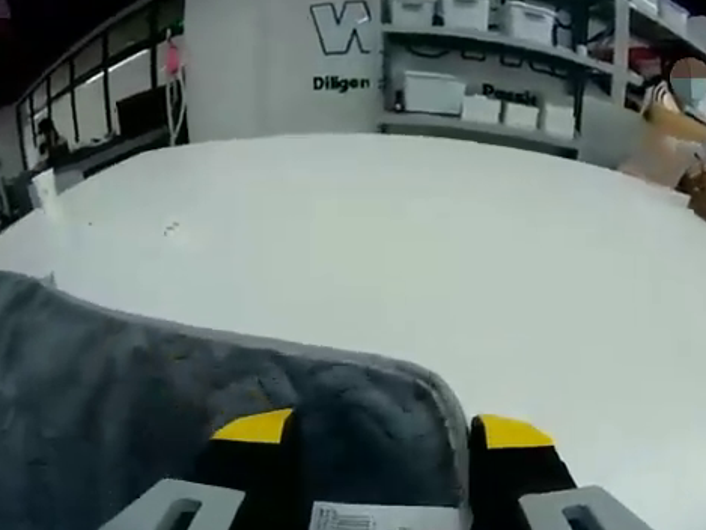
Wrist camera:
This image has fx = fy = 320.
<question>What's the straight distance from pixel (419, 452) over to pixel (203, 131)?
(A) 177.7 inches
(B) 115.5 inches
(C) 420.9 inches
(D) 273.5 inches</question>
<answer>(B) 115.5 inches</answer>
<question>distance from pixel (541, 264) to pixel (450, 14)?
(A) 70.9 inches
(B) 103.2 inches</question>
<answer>(A) 70.9 inches</answer>
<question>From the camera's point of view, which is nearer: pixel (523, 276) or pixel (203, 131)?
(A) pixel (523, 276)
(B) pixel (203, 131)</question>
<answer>(A) pixel (523, 276)</answer>
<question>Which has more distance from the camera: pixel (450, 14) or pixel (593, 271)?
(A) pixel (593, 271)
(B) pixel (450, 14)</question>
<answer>(B) pixel (450, 14)</answer>
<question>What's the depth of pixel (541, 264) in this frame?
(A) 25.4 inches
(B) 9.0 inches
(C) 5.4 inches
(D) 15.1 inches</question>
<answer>(B) 9.0 inches</answer>
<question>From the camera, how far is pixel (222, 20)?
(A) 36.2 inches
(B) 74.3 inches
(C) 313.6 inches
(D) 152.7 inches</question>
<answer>(B) 74.3 inches</answer>
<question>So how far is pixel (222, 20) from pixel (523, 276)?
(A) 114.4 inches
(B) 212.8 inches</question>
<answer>(A) 114.4 inches</answer>
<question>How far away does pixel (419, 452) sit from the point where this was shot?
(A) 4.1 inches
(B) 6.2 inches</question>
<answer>(A) 4.1 inches</answer>
